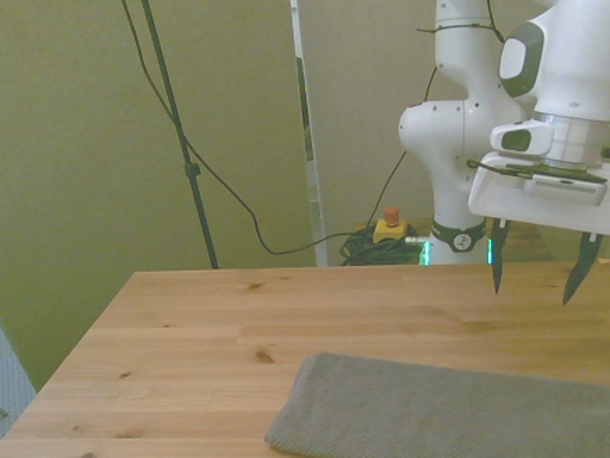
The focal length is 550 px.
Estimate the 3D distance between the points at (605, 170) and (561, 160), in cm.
6.0
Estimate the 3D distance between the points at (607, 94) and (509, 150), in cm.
11.2
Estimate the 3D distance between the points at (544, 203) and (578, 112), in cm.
10.9
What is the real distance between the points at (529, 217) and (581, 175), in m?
0.074
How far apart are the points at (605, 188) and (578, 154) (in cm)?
6.2
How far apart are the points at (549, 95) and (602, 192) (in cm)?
12.7
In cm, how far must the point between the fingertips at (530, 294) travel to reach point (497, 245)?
8.3
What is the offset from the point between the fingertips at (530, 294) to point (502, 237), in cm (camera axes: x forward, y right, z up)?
-3.4, -4.4, 7.0
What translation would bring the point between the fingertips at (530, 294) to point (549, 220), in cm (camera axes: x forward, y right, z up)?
-6.0, 0.5, 8.7
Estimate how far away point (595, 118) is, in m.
0.587
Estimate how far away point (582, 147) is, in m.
0.598
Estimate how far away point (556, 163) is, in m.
0.611
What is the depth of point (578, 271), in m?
0.684
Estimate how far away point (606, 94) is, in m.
0.582
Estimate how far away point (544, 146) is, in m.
0.607
